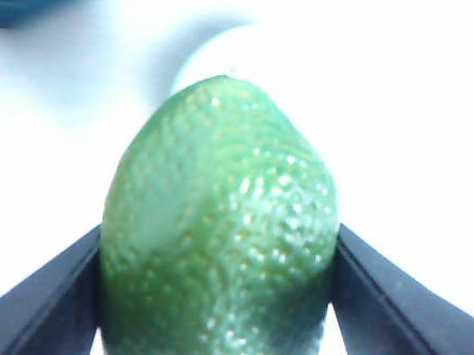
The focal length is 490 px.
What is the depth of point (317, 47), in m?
0.35
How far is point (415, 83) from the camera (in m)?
0.38
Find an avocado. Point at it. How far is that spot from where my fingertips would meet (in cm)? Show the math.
Where the fingertips would meet: pixel (221, 234), depth ≈ 12.3 cm
Avocado: pixel (221, 235), depth ≈ 8.5 cm
Ahead = object depth - fingertip depth = 8.5 - 12.3 = -3.8 cm
Right of the fingertips ≈ 0.0 cm
Down from the fingertips ≈ -0.9 cm
Distance = √(ahead² + right² + down²) = √((-3.8)² + 0.0² + (-0.9)²) = 3.9 cm
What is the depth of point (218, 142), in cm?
9.2
